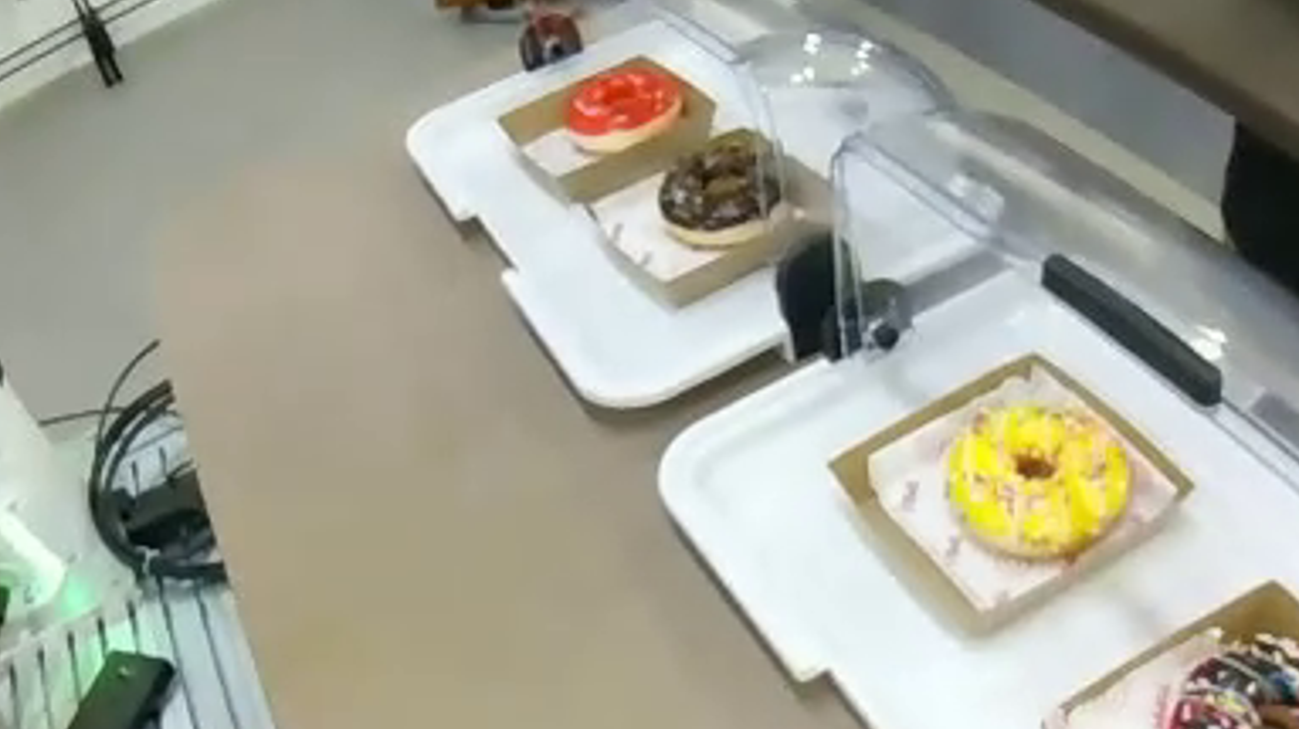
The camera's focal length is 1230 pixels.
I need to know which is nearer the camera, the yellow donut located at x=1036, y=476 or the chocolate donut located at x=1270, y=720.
the chocolate donut

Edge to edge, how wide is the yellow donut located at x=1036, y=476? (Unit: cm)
9.2 centimeters

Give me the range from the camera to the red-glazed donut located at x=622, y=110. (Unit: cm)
92.8 centimeters

